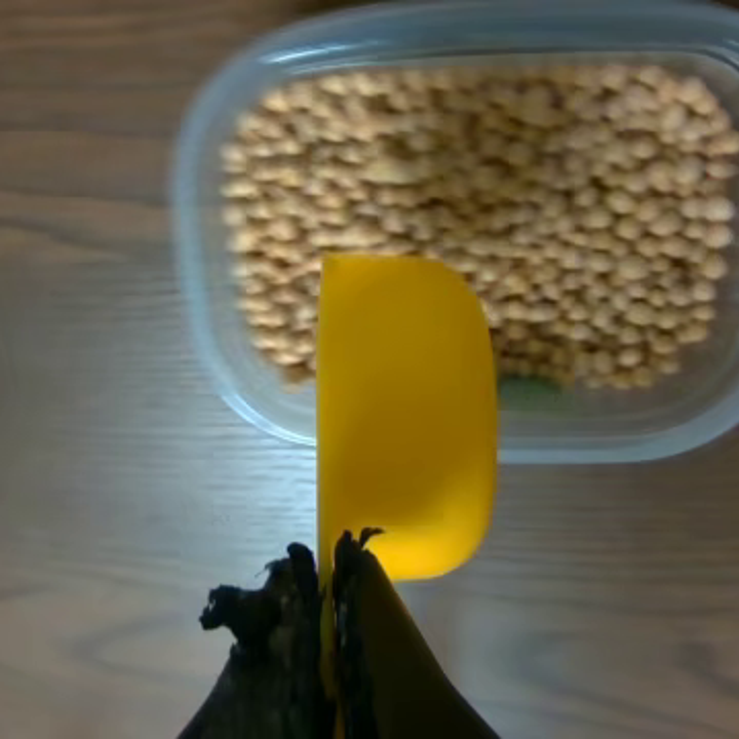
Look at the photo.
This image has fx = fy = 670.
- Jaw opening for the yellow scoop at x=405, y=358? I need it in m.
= 0.032
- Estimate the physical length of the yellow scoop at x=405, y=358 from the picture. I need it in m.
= 0.057
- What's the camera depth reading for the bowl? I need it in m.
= 0.150
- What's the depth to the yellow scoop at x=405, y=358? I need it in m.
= 0.116
